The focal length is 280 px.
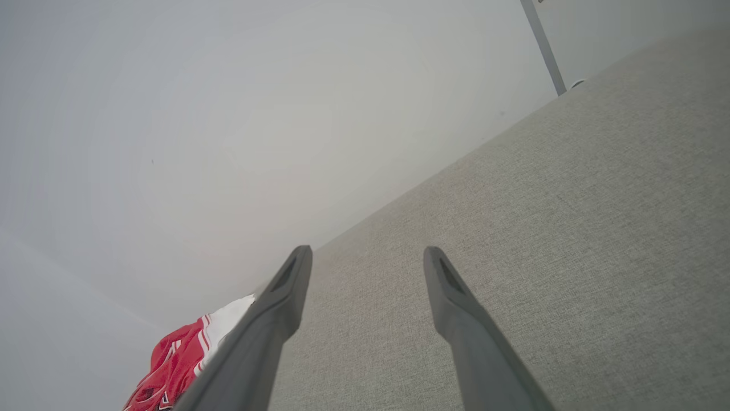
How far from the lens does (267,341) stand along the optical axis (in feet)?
0.241

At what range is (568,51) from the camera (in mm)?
508

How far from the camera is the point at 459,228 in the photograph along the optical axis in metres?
0.292

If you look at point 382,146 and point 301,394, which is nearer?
point 301,394

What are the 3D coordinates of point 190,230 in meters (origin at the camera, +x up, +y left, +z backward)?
(-0.066, 0.439, -0.713)

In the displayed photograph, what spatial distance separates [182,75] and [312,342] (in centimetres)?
53.3

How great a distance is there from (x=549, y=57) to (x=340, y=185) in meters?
0.466

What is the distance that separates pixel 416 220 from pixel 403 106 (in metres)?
0.284

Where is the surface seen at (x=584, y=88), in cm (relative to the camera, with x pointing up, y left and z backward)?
(14.7, -27.9, -35.1)

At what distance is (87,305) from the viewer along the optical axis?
0.836 meters

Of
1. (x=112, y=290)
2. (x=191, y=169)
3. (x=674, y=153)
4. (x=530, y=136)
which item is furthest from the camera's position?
(x=112, y=290)

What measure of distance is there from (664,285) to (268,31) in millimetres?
589

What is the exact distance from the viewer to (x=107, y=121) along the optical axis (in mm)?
579

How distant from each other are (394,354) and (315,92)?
18.47 inches

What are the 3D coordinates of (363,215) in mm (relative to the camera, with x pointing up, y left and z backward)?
(-26, 3, -671)

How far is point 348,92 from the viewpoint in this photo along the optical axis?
53.9cm

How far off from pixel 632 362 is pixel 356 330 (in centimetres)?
20.9

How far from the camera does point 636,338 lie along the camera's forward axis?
0.482 feet

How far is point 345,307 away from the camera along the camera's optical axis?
318 millimetres

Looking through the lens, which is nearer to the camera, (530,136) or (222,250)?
(530,136)

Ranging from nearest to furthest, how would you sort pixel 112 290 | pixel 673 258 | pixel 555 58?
pixel 673 258
pixel 555 58
pixel 112 290

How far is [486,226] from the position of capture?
270mm

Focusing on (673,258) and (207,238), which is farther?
(207,238)
